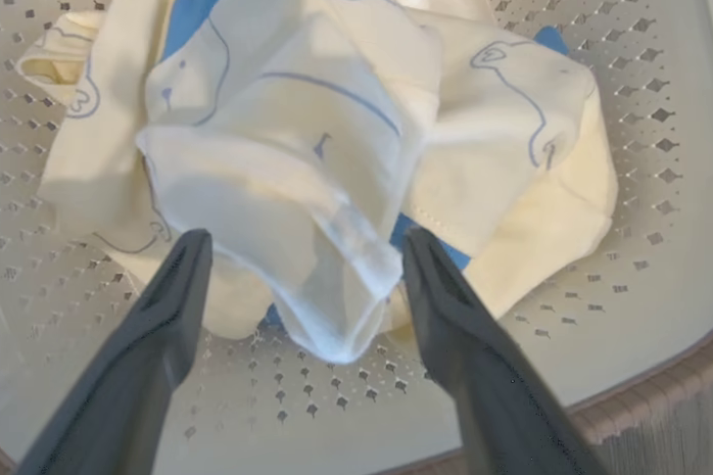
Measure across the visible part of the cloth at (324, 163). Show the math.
True span ~ 23.7 cm
Endpoints: (47, 32), (553, 272)
Span in pixels = sqrt((553 - 47)**2 + (272 - 32)**2) = 560 px
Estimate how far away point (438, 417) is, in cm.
17.4
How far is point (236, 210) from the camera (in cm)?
12.0
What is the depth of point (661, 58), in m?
0.192
